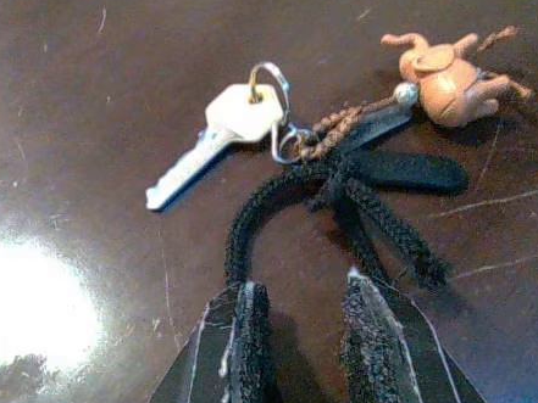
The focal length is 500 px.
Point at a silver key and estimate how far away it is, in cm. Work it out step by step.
Location: (238, 119)
Edges: (149, 208), (270, 87)
Apparent span = sqrt((270 - 149)^2 + (208 - 87)^2) = 171 px
Actual span ≈ 5.1 cm
Depth = focal length * actual span / apparent span = 500 * 5.1 / 171 = 14.9 cm
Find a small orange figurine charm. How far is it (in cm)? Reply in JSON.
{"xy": [458, 93], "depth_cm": 12.8}
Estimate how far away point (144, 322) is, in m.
0.123
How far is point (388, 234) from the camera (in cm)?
12.3
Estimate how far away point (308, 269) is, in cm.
12.9
